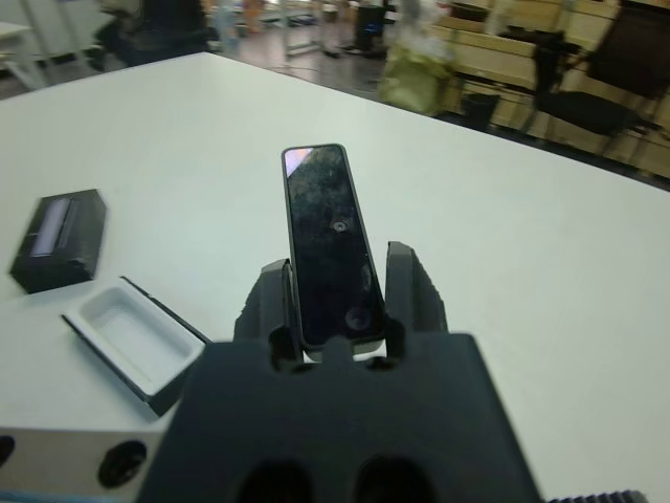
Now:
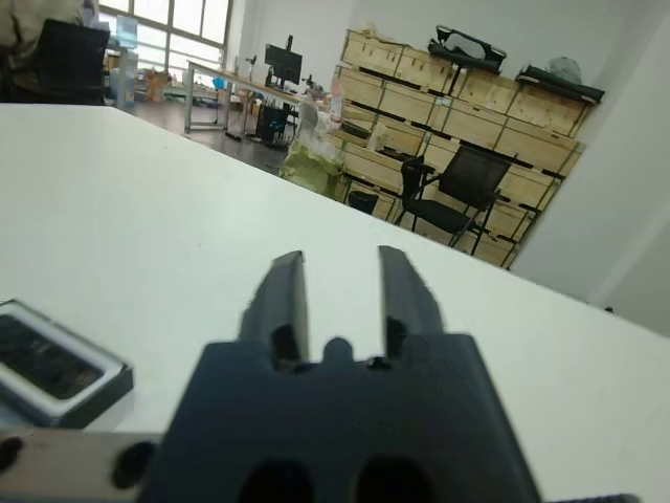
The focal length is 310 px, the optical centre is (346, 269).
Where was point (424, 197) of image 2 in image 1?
[565, 88]
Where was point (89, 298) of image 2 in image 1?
[187, 267]
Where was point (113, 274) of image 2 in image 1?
[207, 239]
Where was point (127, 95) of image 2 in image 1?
[228, 33]
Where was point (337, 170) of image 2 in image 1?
[447, 70]
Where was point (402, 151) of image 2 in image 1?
[534, 28]
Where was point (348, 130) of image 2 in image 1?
[459, 14]
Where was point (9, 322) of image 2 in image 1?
[117, 301]
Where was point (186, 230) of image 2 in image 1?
[272, 182]
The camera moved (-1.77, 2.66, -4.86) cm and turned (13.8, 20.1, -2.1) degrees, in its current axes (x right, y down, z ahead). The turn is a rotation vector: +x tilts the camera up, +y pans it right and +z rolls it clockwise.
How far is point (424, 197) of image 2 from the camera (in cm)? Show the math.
In image 1: (565, 88)
Lens distortion: small
Corrected for the turn = (565, 88) rotated by (-13.8, -20.1, 2.1) degrees = (422, 200)
Parallax in y = 200 − 197 = 3 px, too small to triangulate
Depth by eye ≈ 259.4 cm
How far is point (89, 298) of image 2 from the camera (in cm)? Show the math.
In image 1: (187, 267)
Lens distortion: small
Corrected for the turn = (187, 267) rotated by (-13.8, -20.1, 2.1) degrees = (0, 345)
Parallax in x = 0 − 89 = -89 px
Pixels from centre = 0 − 346 = -346 px
Depth = (focal length × move right − pixels from centre × move ahead) ÷ parallax = (310 × (-1.77) − (-346) × (-4.86)) ÷ (-89) = (-548.7 − 1681.56) ÷ (-89) = -2230.26 ÷ (-89) = 25.1 cm
